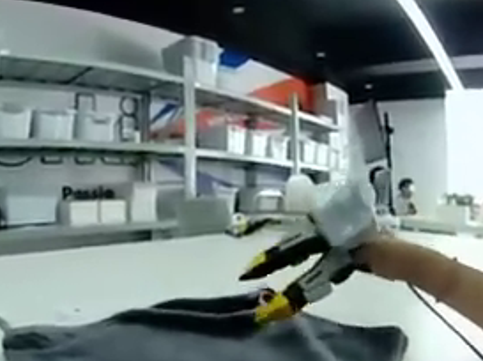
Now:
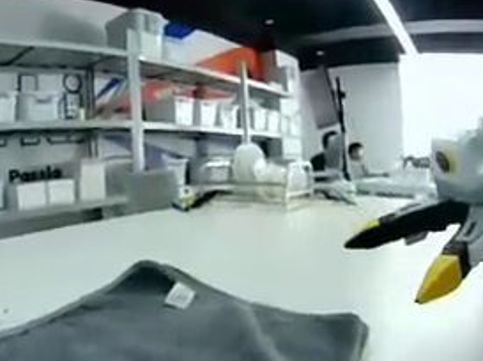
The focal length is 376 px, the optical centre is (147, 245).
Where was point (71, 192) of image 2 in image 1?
[123, 212]
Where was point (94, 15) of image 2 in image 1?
[152, 40]
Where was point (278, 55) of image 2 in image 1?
[328, 88]
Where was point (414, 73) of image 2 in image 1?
[460, 109]
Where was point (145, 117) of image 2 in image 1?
[198, 144]
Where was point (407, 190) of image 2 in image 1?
[450, 227]
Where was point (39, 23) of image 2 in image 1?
[99, 45]
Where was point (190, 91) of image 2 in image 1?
[242, 120]
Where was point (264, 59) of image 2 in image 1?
[314, 91]
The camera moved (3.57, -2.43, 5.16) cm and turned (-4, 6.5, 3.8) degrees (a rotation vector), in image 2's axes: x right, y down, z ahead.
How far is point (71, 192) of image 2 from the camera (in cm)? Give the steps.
Same point in image 1: (123, 212)
Lens distortion: small
Corrected for the turn = (123, 212) rotated by (4, -6.5, -3.8) degrees = (76, 188)
Shift in x = 76 - 71 = 5 px, too small to triangulate
Depth ≈ 274.9 cm
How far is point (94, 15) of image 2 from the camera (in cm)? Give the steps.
Same point in image 1: (152, 40)
Lens distortion: too large to triangulate
Depth ≈ 308.7 cm
